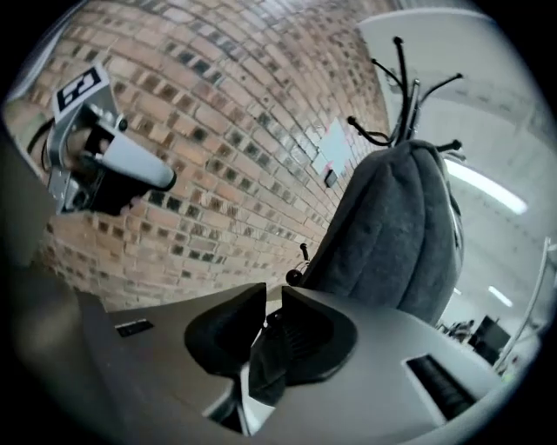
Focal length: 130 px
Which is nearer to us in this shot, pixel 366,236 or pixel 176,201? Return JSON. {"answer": "pixel 366,236"}
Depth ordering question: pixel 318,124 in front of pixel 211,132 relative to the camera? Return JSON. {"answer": false}
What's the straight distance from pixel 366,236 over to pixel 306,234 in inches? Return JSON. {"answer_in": 30.9}
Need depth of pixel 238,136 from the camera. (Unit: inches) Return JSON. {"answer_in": 15.4}
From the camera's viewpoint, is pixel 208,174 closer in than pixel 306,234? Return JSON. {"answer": true}
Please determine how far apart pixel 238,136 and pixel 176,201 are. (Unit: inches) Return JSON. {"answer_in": 11.8}
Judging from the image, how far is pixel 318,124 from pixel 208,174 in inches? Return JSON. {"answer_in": 20.9}
